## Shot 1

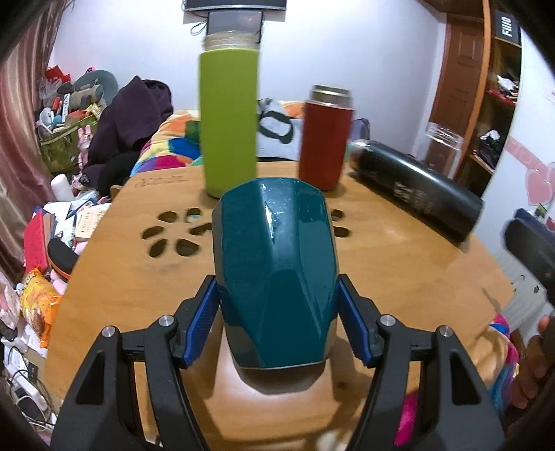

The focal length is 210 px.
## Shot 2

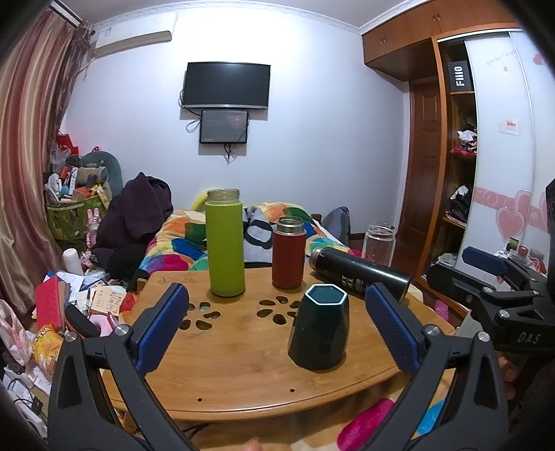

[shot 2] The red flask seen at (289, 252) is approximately 58 millimetres in width.
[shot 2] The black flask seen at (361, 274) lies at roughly 358 millimetres from the camera.
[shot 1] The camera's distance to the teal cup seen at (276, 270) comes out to 86 millimetres.
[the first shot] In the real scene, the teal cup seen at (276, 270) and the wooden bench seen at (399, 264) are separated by 148 millimetres, point to point.
